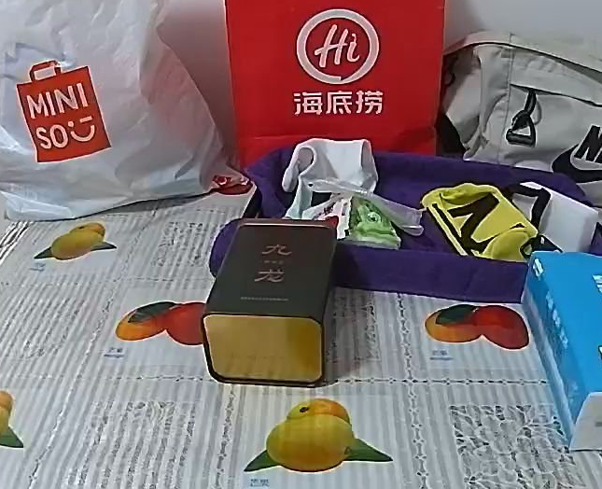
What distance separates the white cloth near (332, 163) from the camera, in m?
Around 0.599 metres
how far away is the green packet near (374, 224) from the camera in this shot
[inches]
Around 19.9 inches
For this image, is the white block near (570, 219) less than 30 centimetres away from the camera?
No
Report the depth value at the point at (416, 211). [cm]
Around 56.5 centimetres
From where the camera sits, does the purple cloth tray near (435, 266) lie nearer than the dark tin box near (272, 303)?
No
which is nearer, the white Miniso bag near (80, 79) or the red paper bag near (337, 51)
The white Miniso bag
